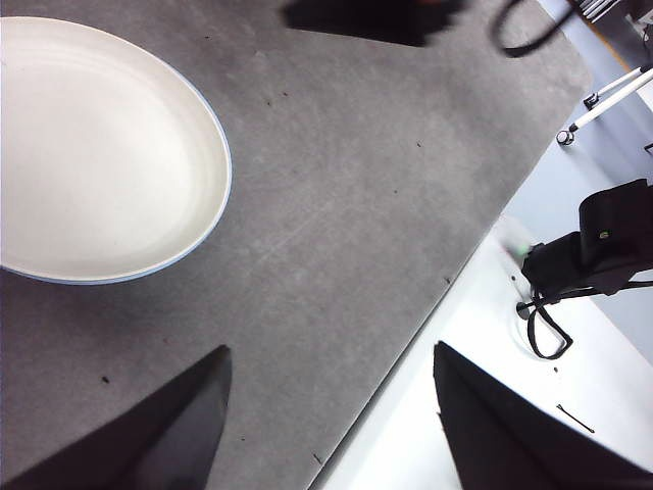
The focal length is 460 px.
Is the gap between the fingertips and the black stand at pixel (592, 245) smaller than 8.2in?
no
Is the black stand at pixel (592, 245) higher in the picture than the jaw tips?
yes
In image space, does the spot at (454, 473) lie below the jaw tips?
yes
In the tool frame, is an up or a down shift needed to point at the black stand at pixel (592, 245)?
down
